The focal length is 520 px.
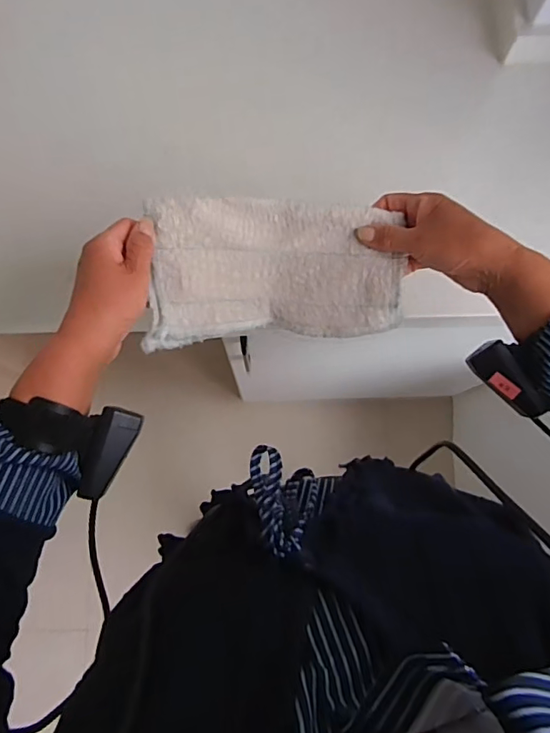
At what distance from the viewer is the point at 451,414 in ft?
4.754

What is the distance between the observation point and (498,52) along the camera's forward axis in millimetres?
654

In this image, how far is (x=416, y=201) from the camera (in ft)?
1.496

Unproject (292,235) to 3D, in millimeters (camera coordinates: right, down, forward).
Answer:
(16, -118, 470)

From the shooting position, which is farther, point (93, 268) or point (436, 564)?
point (93, 268)

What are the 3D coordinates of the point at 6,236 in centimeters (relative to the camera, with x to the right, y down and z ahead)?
(-54.8, -26.6, 107.0)

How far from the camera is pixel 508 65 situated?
0.646m

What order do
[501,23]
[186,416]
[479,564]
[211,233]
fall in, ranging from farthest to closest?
1. [186,416]
2. [501,23]
3. [211,233]
4. [479,564]

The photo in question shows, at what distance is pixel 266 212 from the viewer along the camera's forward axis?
0.456 metres

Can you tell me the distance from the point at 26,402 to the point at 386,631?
10.61 inches

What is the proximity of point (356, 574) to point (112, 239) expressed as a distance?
12.12 inches

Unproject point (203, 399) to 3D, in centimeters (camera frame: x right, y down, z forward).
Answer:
(-18.7, 8.6, 136.3)

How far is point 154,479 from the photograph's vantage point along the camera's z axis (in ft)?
4.295

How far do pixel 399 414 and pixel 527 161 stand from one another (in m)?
0.865

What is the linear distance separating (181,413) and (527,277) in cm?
105.5

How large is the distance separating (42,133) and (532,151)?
0.862 metres

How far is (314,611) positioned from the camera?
26.7 centimetres

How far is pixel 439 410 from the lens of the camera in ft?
4.770

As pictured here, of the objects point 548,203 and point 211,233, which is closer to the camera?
point 211,233

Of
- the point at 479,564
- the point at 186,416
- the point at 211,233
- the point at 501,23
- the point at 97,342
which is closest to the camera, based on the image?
the point at 479,564

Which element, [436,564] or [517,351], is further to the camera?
[517,351]

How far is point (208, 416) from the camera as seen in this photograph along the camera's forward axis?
1375 millimetres

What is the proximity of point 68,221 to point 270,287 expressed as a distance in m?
0.787
